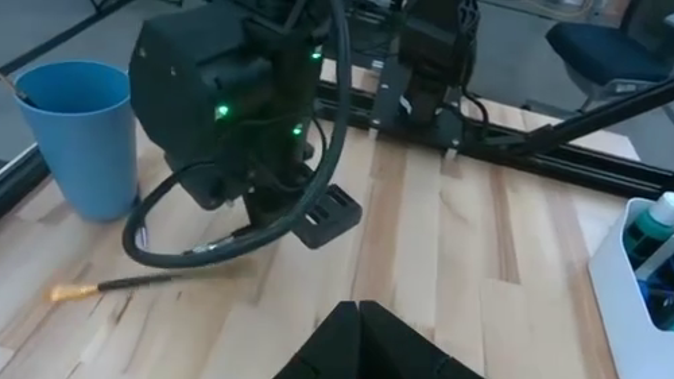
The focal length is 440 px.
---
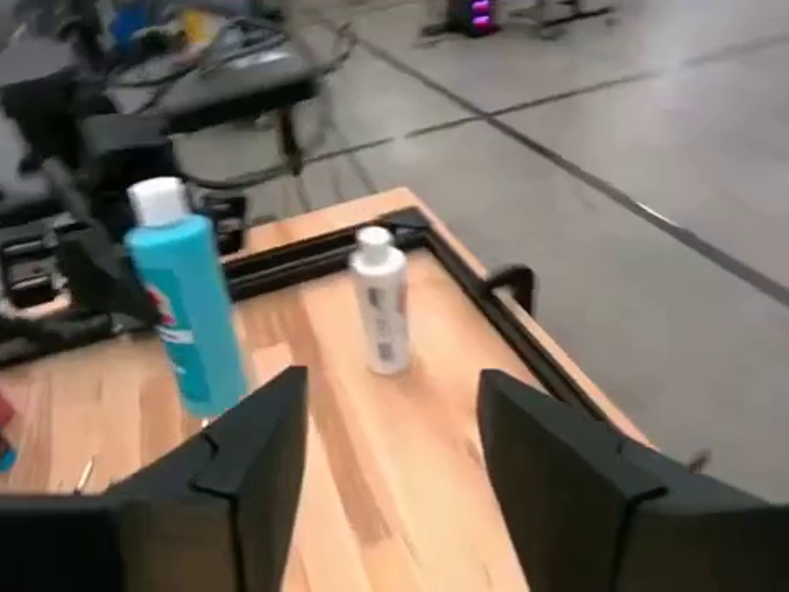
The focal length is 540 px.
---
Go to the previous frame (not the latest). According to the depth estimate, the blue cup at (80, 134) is 13 inches from the camera.
